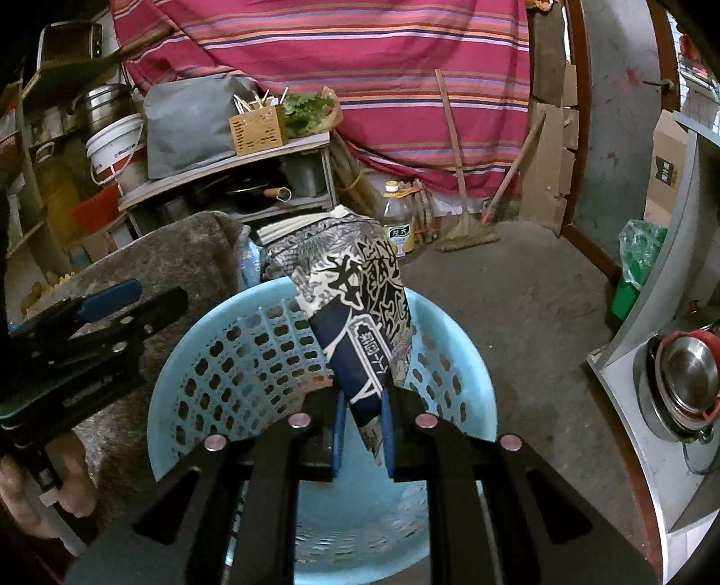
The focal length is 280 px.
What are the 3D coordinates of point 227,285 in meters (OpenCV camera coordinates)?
(-0.191, -0.016, 0.365)

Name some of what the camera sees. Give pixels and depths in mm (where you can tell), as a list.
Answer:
- green bag (639, 265)
- blue-and-white patterned snack bag (360, 310): 98 mm
- steel bowl (689, 382)

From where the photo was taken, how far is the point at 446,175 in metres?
1.16

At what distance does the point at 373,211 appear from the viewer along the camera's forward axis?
1.09 meters

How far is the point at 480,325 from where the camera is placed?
0.85m

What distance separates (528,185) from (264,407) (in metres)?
1.55

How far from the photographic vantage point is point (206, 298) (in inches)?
11.90

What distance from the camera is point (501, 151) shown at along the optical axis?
3.621 ft

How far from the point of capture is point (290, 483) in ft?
0.17

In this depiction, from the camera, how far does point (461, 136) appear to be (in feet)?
3.44

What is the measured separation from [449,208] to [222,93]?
43.32 inches

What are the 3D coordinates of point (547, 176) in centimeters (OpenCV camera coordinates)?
(98.4, -63.0, 111.2)

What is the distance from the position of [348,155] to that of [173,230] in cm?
75.7

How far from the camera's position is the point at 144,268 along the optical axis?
352 millimetres

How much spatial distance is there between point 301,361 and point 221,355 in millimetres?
100

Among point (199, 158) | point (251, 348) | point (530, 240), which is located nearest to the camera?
point (251, 348)

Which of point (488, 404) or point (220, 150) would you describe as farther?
point (220, 150)

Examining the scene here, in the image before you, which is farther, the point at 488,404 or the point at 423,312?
the point at 423,312
